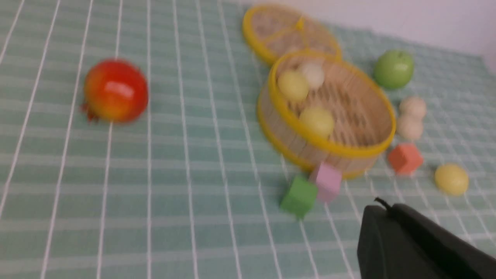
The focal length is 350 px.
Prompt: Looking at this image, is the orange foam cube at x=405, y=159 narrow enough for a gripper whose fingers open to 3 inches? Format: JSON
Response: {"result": true}

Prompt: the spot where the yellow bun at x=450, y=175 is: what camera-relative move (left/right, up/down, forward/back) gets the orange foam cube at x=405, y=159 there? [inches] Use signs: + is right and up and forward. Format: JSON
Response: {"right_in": 3.0, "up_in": -1.1, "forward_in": 0.4}

